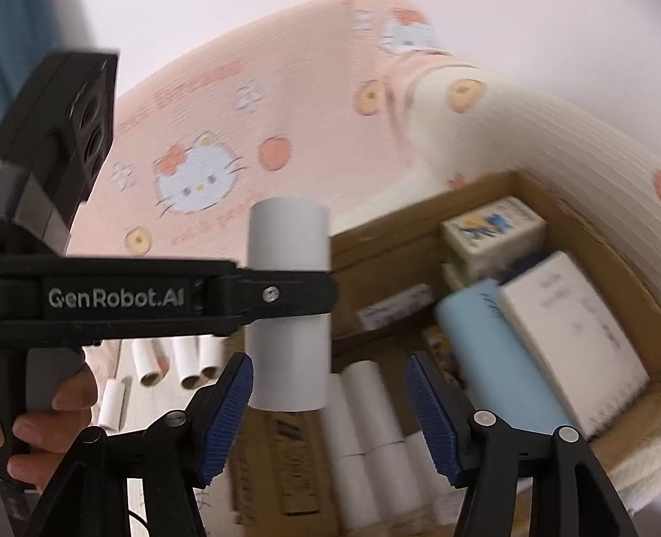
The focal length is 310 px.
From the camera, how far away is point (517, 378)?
18.5 cm

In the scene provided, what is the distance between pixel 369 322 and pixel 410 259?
0.088 metres

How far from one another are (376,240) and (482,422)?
8.96 inches

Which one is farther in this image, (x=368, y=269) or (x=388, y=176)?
(x=388, y=176)

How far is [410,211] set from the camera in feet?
0.908

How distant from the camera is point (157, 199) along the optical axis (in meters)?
0.547

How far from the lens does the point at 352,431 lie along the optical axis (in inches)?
11.94

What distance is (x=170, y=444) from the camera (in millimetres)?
62

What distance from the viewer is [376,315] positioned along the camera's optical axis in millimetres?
340

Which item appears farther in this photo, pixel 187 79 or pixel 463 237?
pixel 187 79

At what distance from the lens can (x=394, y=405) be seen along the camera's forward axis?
0.991 feet

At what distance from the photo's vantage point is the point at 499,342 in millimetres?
207

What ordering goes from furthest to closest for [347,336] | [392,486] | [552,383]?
[347,336] → [392,486] → [552,383]

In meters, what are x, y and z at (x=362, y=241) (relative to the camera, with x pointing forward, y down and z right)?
(0.287, -0.025, 0.030)

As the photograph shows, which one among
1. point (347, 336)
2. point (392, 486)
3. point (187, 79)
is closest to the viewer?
point (392, 486)

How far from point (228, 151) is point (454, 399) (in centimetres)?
62.8

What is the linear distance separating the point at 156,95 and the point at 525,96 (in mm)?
617

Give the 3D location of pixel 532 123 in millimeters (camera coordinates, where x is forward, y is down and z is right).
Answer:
(234, -146, 201)

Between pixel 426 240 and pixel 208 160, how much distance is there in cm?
48.5

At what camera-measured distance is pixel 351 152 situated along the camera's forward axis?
1.893ft

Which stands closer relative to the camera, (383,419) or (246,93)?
(383,419)

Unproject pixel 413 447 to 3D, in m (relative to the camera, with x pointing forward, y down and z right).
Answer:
(0.259, 0.175, 0.082)

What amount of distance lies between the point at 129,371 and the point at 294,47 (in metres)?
0.724
